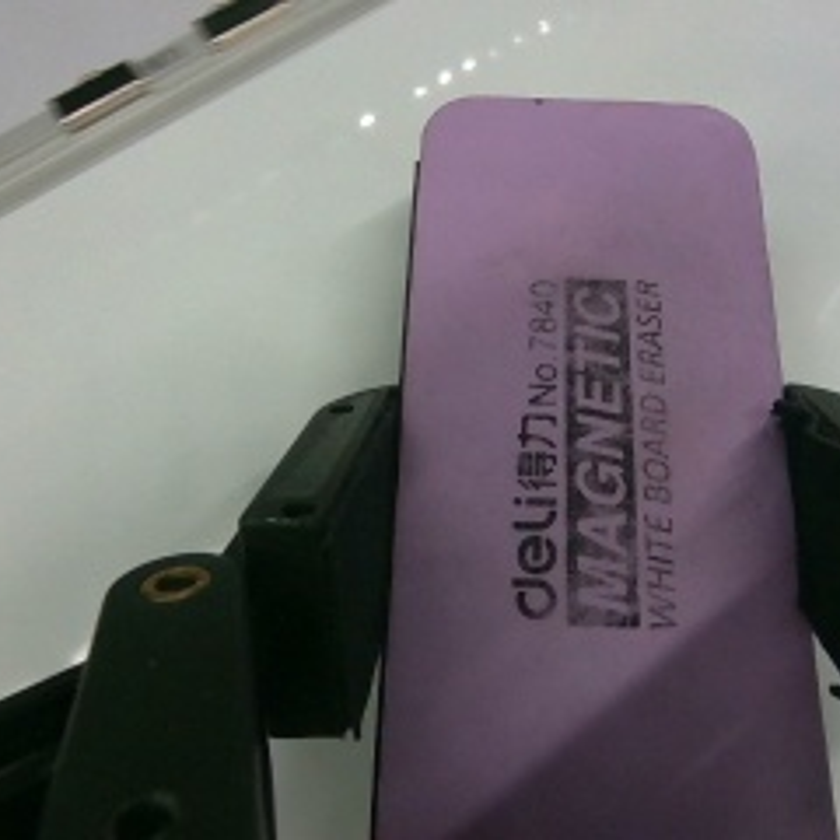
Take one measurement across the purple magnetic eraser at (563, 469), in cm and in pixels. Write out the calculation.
Real size ≈ 4.4 cm
Edge pixels: (400, 469), (785, 469)
Size in the image = 785 - 400 = 385 px
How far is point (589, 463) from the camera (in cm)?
8.6
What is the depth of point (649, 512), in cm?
8.4
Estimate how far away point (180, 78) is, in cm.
15.7
